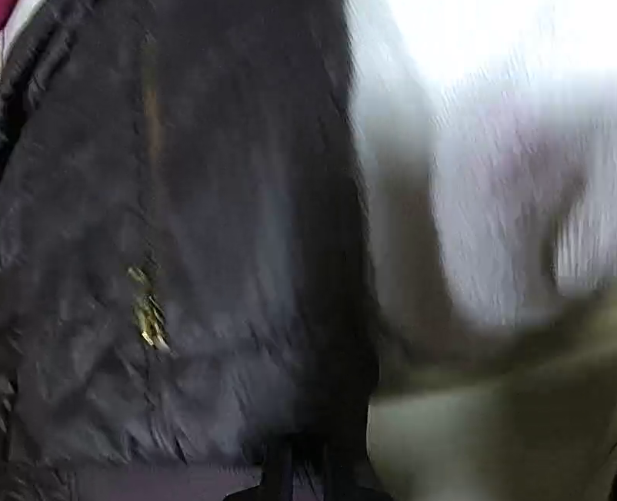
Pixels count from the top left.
Which of these is closer to the viewer: the point at <363, 17> or the point at <494, 104>?
point at <494, 104>
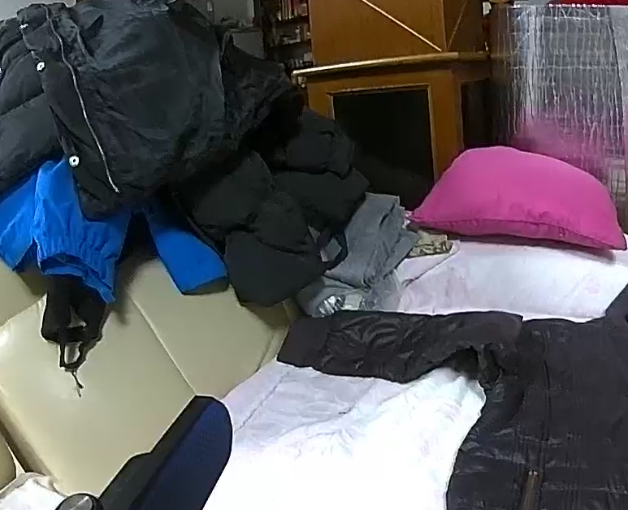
Which of these is closer to the viewer: the point at <381, 498> or the point at <101, 153>?
point at <381, 498>
